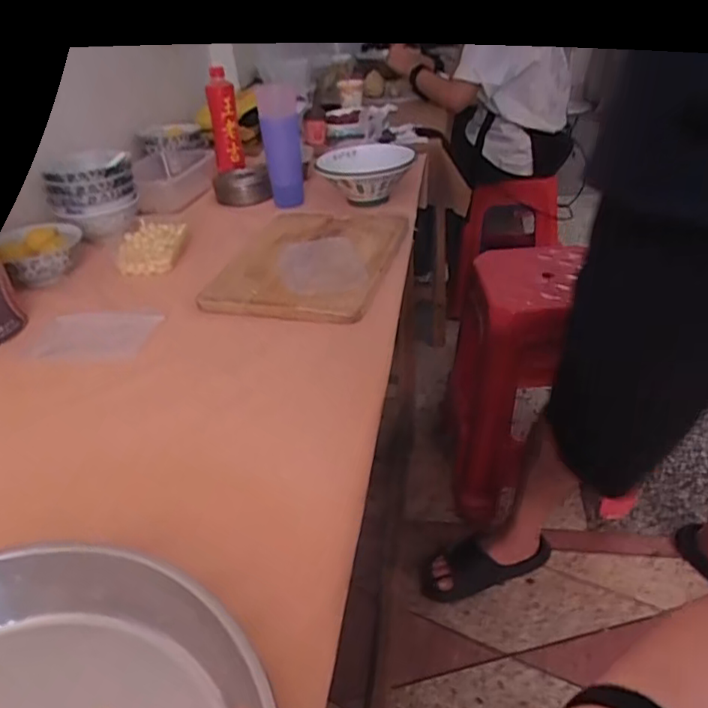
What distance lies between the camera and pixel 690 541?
122.1 cm

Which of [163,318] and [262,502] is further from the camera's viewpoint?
[163,318]

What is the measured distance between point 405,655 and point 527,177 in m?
1.417

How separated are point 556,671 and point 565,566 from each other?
0.234 meters

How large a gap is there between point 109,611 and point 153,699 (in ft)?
0.237

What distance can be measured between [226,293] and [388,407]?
73.0cm

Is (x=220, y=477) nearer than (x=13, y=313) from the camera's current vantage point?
Yes

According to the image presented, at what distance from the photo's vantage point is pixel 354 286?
30.82 inches

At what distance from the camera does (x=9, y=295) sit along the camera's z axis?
77.4 centimetres

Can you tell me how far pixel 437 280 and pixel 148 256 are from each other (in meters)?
1.033

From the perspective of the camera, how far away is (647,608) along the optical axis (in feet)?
3.660

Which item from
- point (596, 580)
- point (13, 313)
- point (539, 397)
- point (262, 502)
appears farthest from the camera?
point (539, 397)

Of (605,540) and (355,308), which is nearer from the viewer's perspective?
(355,308)

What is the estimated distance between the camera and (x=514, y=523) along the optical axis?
1.342 meters

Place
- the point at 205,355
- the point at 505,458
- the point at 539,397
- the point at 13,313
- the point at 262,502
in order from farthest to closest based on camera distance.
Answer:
the point at 539,397 > the point at 505,458 > the point at 13,313 > the point at 205,355 > the point at 262,502

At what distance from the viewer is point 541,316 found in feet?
3.455

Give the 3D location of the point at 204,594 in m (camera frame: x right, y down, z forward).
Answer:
(-0.096, 0.154, 0.378)

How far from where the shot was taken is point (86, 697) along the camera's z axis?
38.6 cm

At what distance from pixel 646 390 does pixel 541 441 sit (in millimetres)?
231

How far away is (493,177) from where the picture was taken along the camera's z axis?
5.931ft

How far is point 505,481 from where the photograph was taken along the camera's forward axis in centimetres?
146.7

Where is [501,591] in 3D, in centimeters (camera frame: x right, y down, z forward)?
(29.4, 47.4, 118.1)

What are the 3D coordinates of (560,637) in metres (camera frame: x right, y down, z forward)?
(0.383, 0.525, 1.095)
